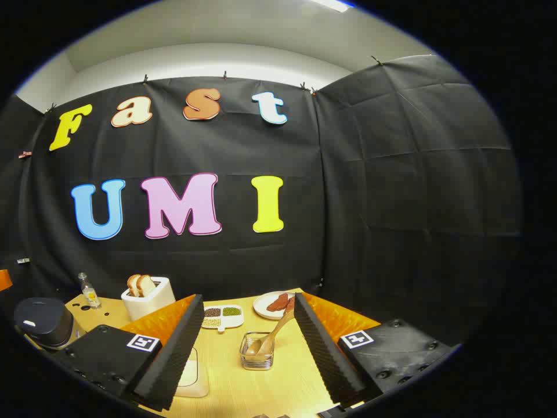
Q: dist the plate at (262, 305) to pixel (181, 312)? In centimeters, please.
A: The estimated distance from pixel (181, 312) to the plate at (262, 305) is 66.4 centimeters.
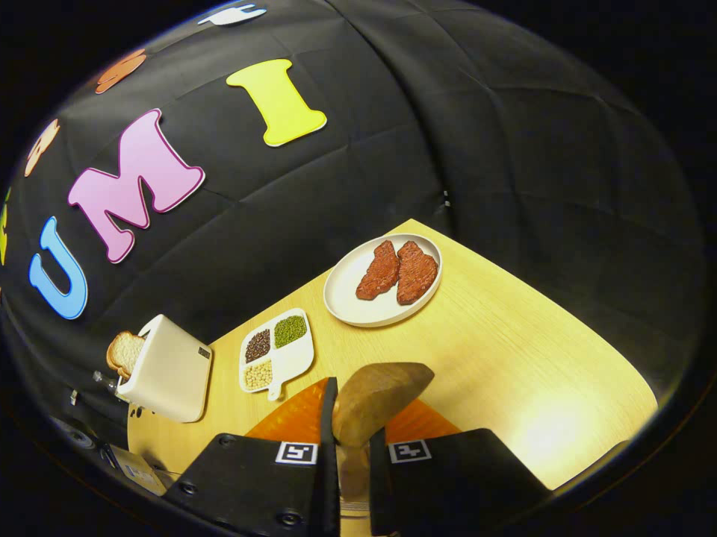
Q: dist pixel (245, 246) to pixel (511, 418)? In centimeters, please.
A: The estimated distance from pixel (511, 418) to pixel (245, 246) is 62.9 centimeters.
